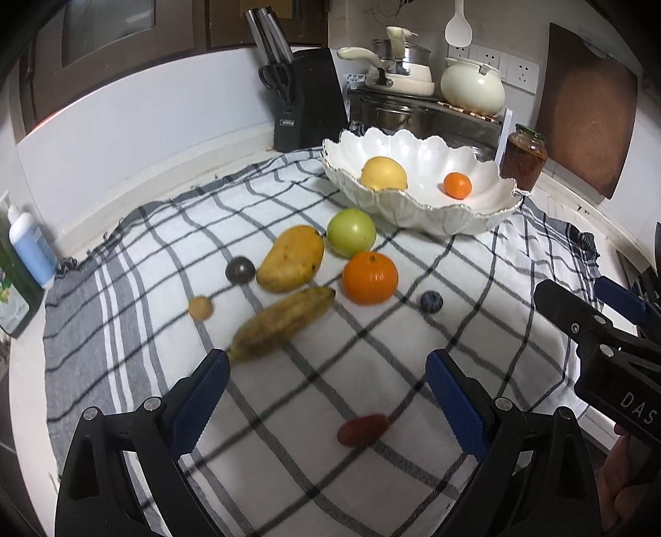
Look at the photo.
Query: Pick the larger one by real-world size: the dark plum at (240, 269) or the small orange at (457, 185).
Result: The small orange.
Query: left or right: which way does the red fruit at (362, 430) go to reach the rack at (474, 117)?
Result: Right.
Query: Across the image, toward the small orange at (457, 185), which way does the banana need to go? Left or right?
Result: Right.
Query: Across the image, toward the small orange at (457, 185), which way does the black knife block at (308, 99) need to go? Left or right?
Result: Right.
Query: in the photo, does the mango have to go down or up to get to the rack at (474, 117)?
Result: Up.
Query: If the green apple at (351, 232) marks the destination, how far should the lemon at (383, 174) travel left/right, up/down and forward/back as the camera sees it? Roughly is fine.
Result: 0.05 m to the left, 0.09 m down, 0.07 m back.
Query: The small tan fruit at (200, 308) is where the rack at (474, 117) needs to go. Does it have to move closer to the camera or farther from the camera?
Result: Closer.
